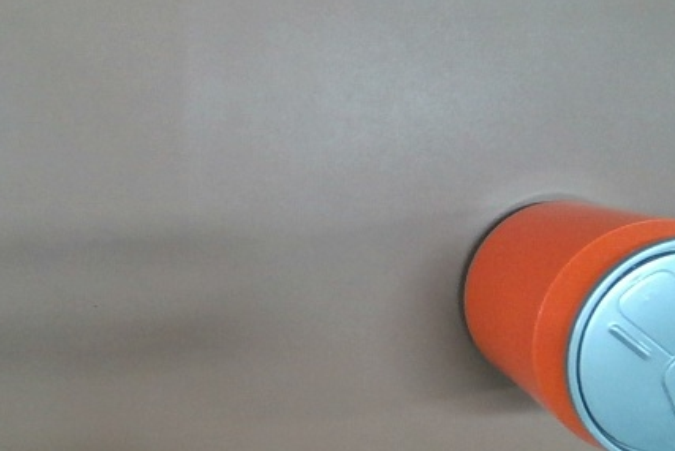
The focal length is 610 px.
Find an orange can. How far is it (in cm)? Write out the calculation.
Pixel: (637, 322)
Edge pixels: (607, 449), (647, 215)
Span in pixels = √((647 − 607)² + (449 − 215)²) = 237 px
True span ≈ 16.7 cm
Distance = focal length × true span / span in pixels = 610 × 16.7 / 237 = 43.0 cm
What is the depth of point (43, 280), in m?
0.599
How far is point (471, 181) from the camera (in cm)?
59.0
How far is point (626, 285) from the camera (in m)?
0.402
